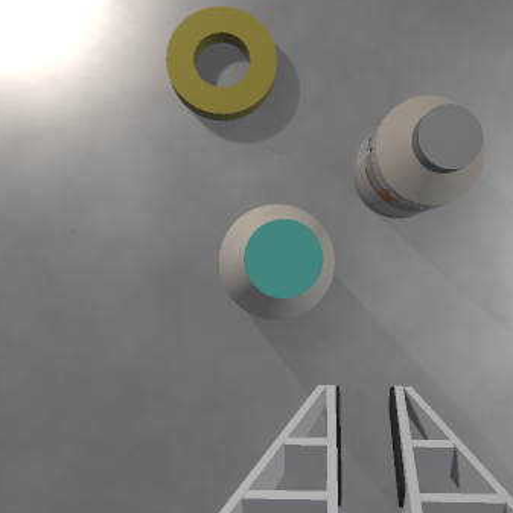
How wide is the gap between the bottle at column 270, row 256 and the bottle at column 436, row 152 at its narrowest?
43 mm

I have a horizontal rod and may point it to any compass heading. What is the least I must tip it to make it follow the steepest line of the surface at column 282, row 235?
0 deg

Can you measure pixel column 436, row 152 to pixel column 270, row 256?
98 mm

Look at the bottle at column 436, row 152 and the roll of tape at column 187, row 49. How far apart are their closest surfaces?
62 mm

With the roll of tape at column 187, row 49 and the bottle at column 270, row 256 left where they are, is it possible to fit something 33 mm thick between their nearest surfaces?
Yes

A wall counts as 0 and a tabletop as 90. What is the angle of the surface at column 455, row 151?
90 deg

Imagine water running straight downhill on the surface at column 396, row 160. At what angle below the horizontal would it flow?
57 deg

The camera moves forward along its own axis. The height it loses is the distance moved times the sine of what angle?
88 deg

